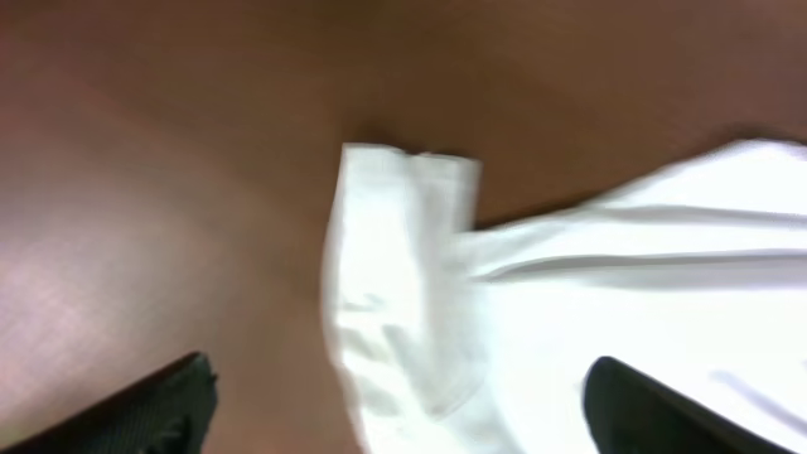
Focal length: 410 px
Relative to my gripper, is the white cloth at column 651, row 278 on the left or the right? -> right
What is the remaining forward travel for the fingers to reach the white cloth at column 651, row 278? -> 164 mm
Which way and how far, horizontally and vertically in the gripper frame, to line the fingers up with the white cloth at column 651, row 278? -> right by 168 mm, then down by 74 mm
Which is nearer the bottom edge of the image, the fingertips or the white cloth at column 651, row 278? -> the fingertips
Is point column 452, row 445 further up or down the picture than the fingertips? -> down
